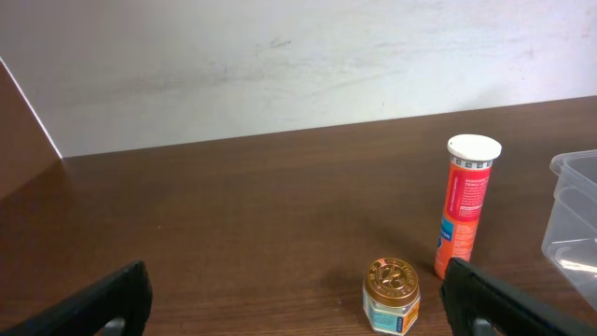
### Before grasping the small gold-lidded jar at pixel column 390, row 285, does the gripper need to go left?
No.

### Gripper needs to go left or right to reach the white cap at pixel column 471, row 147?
Right.

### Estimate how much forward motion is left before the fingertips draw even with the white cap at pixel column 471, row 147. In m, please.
0.133 meters.

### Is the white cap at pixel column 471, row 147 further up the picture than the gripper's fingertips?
Yes.

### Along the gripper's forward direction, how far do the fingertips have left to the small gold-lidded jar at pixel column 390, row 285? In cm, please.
9.1 centimeters.

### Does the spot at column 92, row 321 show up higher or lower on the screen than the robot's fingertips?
Lower.

